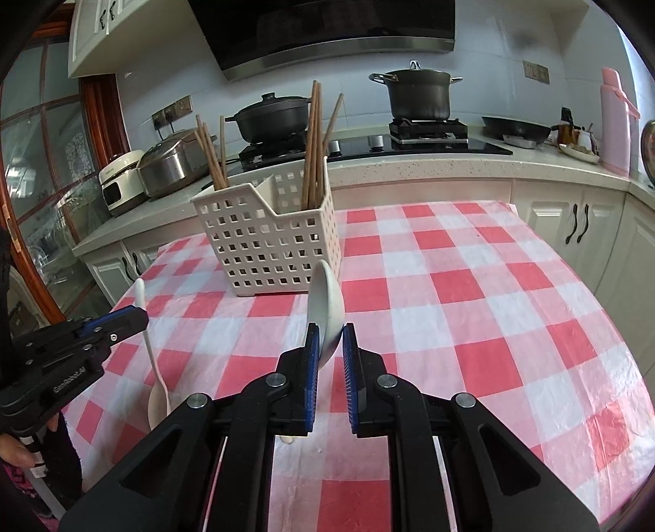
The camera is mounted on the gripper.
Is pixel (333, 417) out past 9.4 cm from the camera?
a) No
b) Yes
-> b) Yes
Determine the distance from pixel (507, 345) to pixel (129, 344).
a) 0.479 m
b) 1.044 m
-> a) 0.479 m
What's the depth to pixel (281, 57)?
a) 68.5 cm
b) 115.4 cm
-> a) 68.5 cm
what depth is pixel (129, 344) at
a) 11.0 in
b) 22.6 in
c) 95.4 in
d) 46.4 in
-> a) 11.0 in
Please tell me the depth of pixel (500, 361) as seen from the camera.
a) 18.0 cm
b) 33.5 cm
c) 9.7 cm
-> a) 18.0 cm
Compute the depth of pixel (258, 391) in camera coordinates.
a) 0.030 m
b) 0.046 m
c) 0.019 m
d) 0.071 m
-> d) 0.071 m
